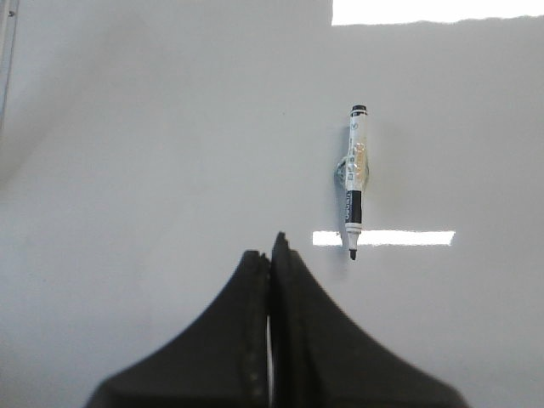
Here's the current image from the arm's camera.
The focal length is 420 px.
the depth at the spot at pixel (196, 373)? Answer in centimeters. Tell me briefly.
Somewhere near 6.0 centimeters.
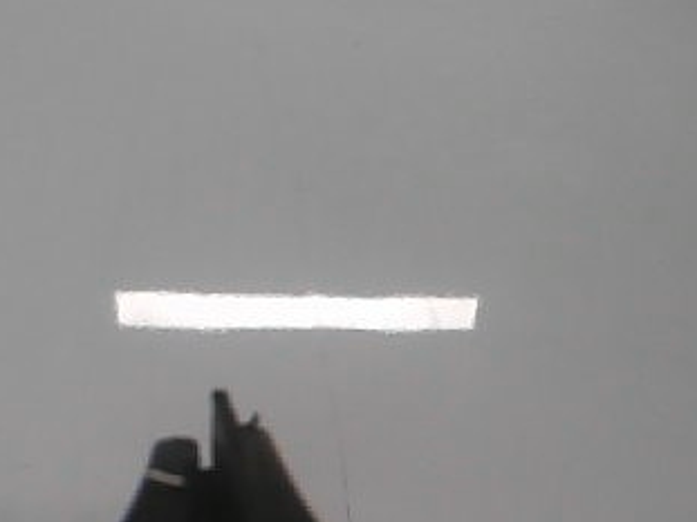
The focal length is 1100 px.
the depth at the spot at pixel (146, 424)? Answer in centimeters. Tell me briefly.
Somewhere near 37.4 centimeters.
